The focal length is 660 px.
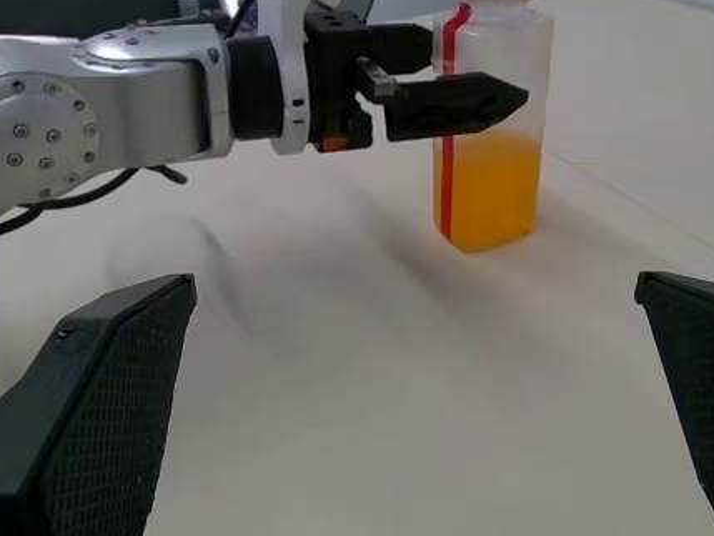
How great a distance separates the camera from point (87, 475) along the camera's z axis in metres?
0.065

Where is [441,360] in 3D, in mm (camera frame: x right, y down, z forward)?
(39, 43, 312)

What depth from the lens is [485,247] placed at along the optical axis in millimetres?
384

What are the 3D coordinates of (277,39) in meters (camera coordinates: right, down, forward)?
(-0.035, -0.101, 0.284)

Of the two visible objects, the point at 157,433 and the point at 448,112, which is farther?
the point at 448,112

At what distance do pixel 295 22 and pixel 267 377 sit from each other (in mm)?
159

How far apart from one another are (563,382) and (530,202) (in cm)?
12.4

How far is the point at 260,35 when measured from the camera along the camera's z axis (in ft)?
0.965

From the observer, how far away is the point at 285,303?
347mm

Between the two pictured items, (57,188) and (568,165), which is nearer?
(57,188)

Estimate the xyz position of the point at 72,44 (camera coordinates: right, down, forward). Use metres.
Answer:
(-0.121, -0.095, 0.271)

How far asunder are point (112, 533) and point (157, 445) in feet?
0.051

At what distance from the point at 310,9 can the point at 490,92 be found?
3.65 inches

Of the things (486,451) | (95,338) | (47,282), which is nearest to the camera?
(95,338)

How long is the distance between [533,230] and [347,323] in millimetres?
138

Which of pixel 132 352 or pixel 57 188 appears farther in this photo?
pixel 57 188

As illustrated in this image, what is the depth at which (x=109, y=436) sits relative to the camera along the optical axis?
0.070 m

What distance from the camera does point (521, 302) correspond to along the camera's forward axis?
0.345m

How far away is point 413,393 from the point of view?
0.969 feet

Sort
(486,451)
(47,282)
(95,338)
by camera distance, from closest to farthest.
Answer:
(95,338) < (486,451) < (47,282)

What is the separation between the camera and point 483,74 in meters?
0.305

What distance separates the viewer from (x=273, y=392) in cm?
29.7

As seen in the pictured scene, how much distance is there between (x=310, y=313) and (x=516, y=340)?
10.4 centimetres
